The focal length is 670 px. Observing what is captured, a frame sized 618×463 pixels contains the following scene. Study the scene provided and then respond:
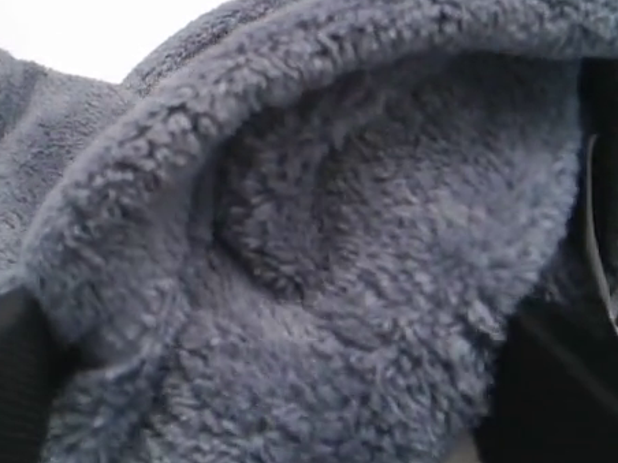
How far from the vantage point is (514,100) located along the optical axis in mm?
98

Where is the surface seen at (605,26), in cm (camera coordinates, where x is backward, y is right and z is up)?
(-8.5, 3.6, 2.5)

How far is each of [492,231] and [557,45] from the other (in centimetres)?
2.6

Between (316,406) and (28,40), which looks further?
(28,40)

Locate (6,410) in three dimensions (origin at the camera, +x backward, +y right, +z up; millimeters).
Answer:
(-92, -41, -24)

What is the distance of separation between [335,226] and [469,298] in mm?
21

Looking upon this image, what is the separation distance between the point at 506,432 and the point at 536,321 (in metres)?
0.018

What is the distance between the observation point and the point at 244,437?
0.097 metres

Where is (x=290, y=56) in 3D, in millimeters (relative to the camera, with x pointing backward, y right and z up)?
(-84, -2, 22)

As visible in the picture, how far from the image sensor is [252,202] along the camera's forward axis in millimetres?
94

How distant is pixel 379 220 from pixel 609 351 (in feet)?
0.113

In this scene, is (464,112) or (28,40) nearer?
(464,112)

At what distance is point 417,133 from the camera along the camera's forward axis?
98mm

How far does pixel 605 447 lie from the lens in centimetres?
8.1

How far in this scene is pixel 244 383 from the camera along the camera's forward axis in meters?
0.097

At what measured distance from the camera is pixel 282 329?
0.322ft

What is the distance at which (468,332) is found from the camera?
0.325ft

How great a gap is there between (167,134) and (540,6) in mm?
49

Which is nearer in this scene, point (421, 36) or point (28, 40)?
point (421, 36)

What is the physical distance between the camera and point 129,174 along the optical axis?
8.5 centimetres

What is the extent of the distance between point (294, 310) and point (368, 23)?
0.042 meters
